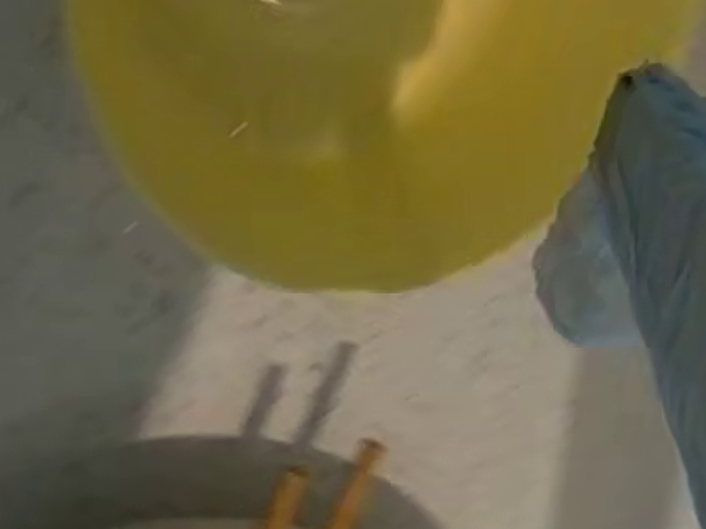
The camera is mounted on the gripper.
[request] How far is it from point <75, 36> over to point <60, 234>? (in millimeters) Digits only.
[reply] 50
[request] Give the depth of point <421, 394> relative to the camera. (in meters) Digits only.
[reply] 0.296
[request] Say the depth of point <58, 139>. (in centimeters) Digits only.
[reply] 23.3
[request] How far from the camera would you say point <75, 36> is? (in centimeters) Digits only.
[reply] 21.3
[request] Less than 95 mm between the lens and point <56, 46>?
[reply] nope
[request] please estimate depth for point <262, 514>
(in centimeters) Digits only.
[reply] 28.6
